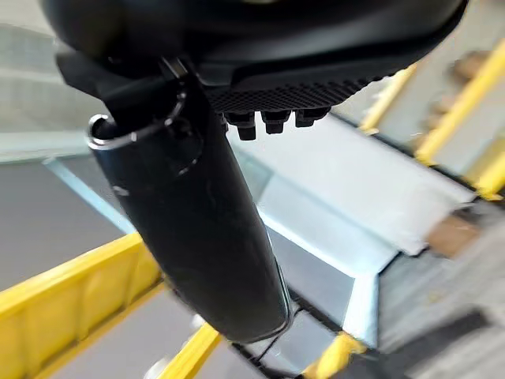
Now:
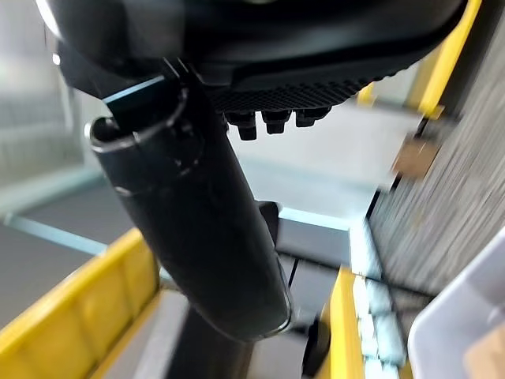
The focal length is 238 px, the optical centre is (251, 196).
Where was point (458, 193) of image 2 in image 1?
[486, 290]
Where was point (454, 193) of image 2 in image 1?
[482, 289]
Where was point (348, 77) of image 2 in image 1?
on the gripper
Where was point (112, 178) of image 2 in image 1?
on the gripper
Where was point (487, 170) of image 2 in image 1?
out of view
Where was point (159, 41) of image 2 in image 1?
on the gripper
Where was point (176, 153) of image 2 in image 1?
on the gripper
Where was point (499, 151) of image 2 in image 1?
out of view
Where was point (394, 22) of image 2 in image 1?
on the gripper
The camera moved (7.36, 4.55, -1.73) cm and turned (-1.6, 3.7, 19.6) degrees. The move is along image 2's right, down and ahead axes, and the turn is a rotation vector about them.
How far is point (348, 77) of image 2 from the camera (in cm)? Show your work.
In image 1: it moves with the camera, so can't triangulate
Estimated depth ≈ 5.8 cm
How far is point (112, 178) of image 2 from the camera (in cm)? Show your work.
In image 1: it moves with the camera, so can't triangulate
Estimated depth ≈ 5.8 cm
